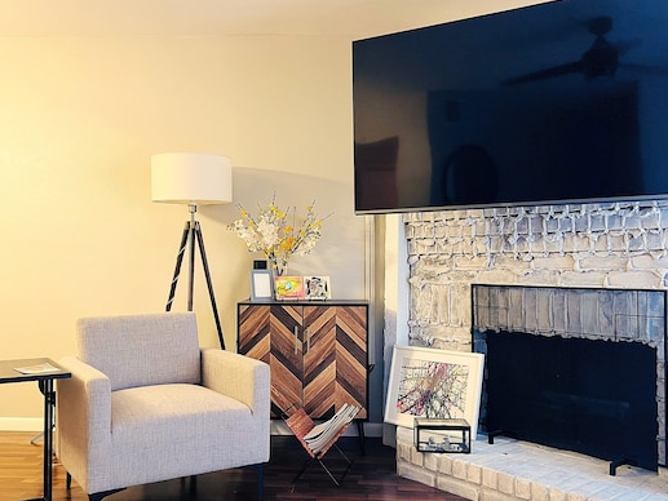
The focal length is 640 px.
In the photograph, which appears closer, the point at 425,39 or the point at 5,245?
the point at 425,39

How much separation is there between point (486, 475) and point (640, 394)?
785 millimetres

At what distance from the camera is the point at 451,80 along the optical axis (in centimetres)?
315

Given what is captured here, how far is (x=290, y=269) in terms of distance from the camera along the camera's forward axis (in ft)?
13.3

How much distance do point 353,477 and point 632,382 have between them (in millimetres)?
1401

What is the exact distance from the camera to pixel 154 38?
4076 mm

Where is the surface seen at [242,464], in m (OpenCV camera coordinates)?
(-0.40, 0.94, 2.79)

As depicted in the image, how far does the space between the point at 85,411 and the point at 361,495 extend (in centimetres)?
129

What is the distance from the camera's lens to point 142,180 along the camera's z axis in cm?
409

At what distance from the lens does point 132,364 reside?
10.1 ft

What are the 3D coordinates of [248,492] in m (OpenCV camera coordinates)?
(-0.40, 1.13, 2.95)

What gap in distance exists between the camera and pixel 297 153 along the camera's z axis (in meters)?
4.06

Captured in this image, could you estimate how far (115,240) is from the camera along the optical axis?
4.08m

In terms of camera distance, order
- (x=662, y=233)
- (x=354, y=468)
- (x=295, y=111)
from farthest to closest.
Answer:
(x=295, y=111) > (x=354, y=468) > (x=662, y=233)

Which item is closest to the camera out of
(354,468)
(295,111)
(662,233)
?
(662,233)

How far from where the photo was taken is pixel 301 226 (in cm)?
404

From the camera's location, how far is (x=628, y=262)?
113 inches

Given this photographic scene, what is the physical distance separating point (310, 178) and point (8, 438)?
2.46 meters

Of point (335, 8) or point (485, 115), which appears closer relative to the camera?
point (485, 115)

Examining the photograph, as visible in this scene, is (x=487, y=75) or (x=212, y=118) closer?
(x=487, y=75)

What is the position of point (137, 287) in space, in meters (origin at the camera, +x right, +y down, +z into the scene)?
(-1.26, 0.24, 4.07)

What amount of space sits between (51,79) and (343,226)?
2.11 metres

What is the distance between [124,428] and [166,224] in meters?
1.80
